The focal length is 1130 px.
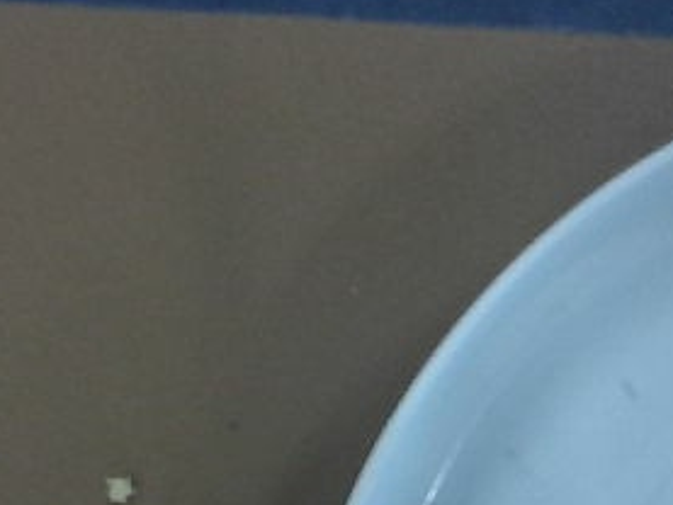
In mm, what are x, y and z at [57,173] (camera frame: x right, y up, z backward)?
(-37, 11, -151)

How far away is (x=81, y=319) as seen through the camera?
0.495 ft

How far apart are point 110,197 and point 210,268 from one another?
16mm

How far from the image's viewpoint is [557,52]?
0.162m

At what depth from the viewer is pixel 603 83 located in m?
0.163

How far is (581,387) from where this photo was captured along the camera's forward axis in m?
0.152

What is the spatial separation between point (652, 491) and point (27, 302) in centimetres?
8.8

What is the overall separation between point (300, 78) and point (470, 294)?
3.8 cm

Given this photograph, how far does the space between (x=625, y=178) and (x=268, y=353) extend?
0.052 m

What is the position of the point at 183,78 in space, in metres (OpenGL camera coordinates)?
(-0.021, 0.023, -0.154)

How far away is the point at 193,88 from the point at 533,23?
48mm

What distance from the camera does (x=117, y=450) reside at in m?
0.151

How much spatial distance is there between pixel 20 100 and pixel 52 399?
0.040 m

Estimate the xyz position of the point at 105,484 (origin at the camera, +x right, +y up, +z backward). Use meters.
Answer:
(-0.031, -0.031, -0.150)

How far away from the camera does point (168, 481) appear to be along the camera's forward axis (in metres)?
0.152

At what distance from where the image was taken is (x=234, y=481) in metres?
0.153

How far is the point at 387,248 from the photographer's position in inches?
6.20

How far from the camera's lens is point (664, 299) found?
0.153 meters
